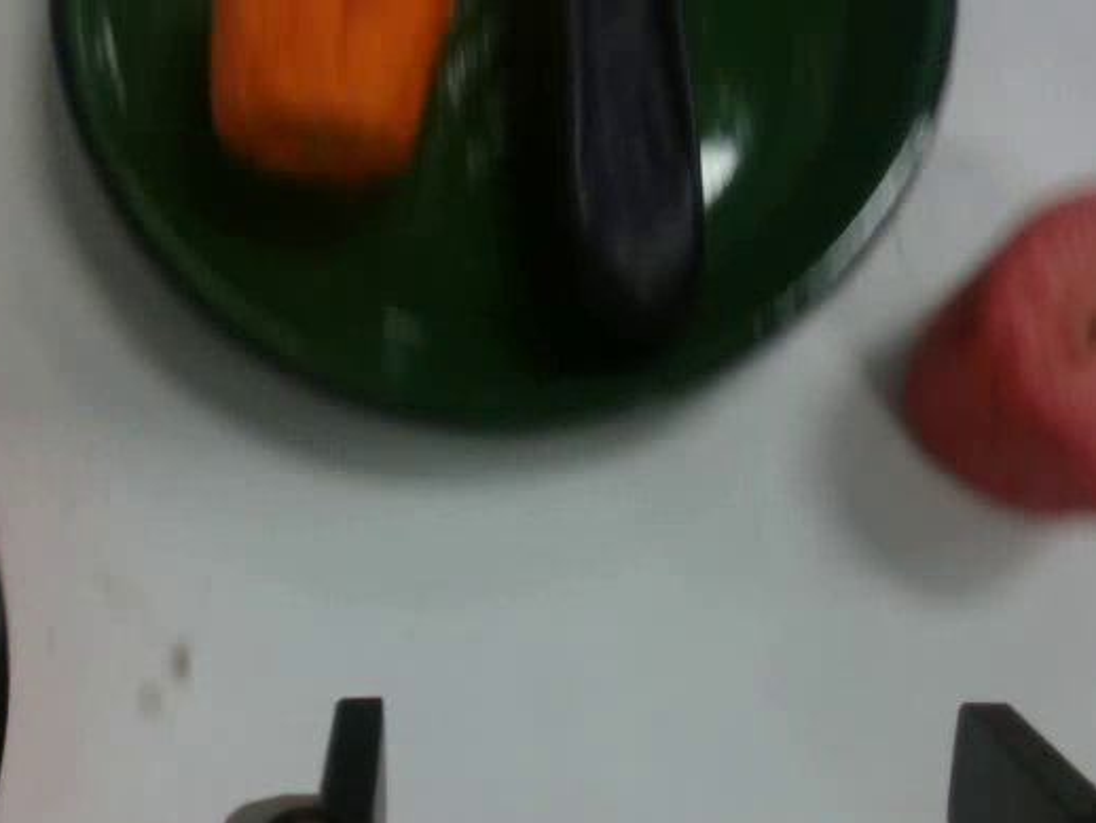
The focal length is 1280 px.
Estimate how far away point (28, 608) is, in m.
0.331
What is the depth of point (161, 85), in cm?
33.0
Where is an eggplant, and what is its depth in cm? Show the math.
Position in the image: (606, 64)
Opposite edges: (554, 178), (698, 159)
Span in pixels = sqrt((698 - 554)^2 + (178 - 159)^2) = 145 px
Actual span ≈ 3.5 cm
Depth = focal length * actual span / span in pixels = 1280 * 3.5 / 145 = 30.9 cm
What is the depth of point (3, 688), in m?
0.306
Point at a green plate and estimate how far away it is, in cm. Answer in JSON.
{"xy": [403, 297], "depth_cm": 33.5}
